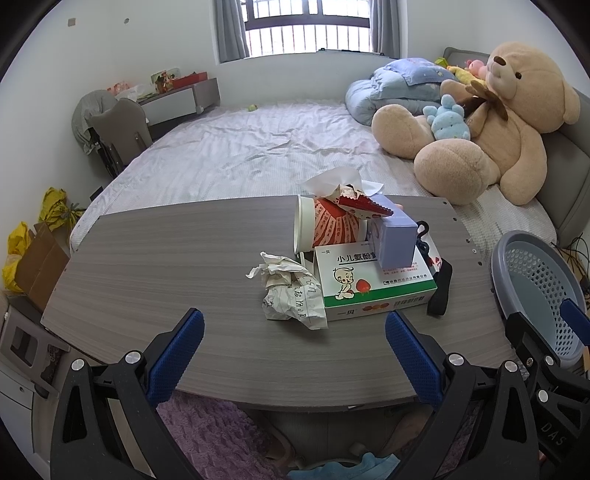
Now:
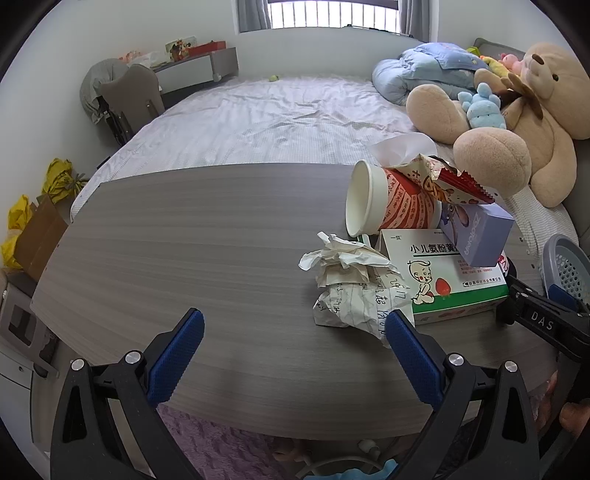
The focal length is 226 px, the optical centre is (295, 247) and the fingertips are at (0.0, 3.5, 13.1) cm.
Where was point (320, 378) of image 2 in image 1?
[269, 357]
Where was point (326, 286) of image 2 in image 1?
[267, 289]
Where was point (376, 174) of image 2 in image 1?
[304, 204]
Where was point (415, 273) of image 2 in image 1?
[338, 277]
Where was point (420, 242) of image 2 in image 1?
[347, 253]
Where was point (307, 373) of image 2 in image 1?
[259, 354]
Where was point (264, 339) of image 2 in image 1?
[230, 330]
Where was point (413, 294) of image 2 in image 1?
[335, 292]
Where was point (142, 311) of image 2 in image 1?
[144, 317]
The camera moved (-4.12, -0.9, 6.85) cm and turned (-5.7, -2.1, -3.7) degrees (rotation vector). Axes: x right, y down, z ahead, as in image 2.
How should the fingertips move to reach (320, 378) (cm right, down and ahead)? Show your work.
In image 1: (269, 357)
Lens distortion: too large to triangulate
Estimated depth ≈ 14.1 cm
Right of the camera ≈ 1.8 cm
Down from the camera ≈ 9.3 cm
Offset = (right, down, depth) − fingertips = (1.8, 9.3, 14.1) − (0.0, 3.5, 13.1) = (1.8, 5.8, 1.0) cm
Between the fingers? no
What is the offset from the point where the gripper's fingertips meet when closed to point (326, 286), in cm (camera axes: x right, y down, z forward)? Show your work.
In image 1: (267, 289)
Lens distortion: small
Without the rotation = (267, 289) rotated by (5.7, 2.1, 3.7) degrees = (274, 264)
Parallax in x = 274 − 326 = -52 px
Pixels from centre = 274 − 295 = -21 px
Depth = (focal length × move right − pixels from centre × move ahead) ÷ parallax = (226 × (-4.12) − (-21) × 6.85) ÷ (-52) = (-931.12 − (-143.85)) ÷ (-52) = -787.27 ÷ (-52) = 15.1 cm
Right of the camera = (x − centre x) × depth ÷ focal length = (326 − 295) × 15.1 ÷ 226 = 2.1 cm
Down from the camera = (y − centre y) × depth ÷ focal length = (286 − 247) × 15.1 ÷ 226 = 2.6 cm
Offset = (right, down, depth) − fingertips = (2.1, 2.6, 15.1) − (0.0, 3.5, 13.1) = (2.1, -0.9, 2.0) cm
Between the fingers? no
